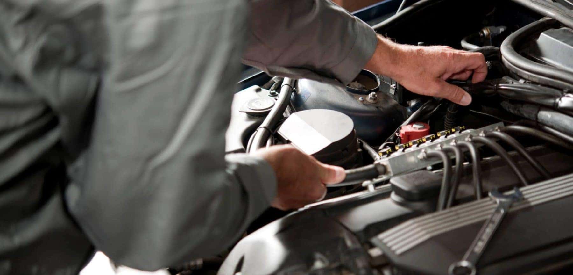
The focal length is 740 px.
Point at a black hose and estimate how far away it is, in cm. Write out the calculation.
Location: (272, 116)
Edges: (253, 151), (293, 79)
Size in the image = √((293 − 253)² + (151 − 79)²) = 82 px
Actual size ≈ 14.0 cm
Distance = focal length × actual size ÷ size in the image = 740 × 14.0 ÷ 82 = 126.3 cm
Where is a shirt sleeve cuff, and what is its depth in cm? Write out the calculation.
Location: (357, 53)
Edges: (342, 82), (371, 27)
Size in the image = √((371 − 342)² + (82 − 27)²) = 62 px
Actual size ≈ 10.4 cm
Distance = focal length × actual size ÷ size in the image = 740 × 10.4 ÷ 62 = 124.1 cm
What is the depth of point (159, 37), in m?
0.82
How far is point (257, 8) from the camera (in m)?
1.17
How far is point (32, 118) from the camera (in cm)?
86.4
